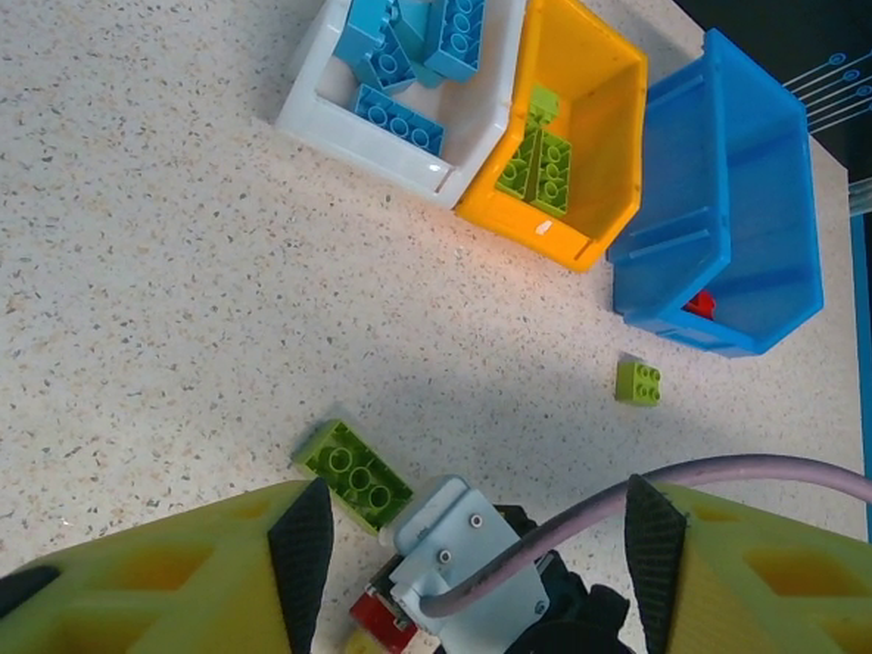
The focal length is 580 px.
Query: Someone named the side of the light blue lego at pixel (457,13) that the green brick at pixel (637,380) is on and got it wrong. Which side did they name, left or right? Return JSON.
Result: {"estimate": "left"}
Query: Reading the image from its right edge, does the light blue lego at pixel (457,13) come later than the green brick at pixel (637,380)? Return JSON.
Result: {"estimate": "yes"}
Query: Starting at the middle of the photo, does the path to the blue bin at pixel (722,226) head towards or away from the right border? Return JSON.
Result: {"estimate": "towards"}
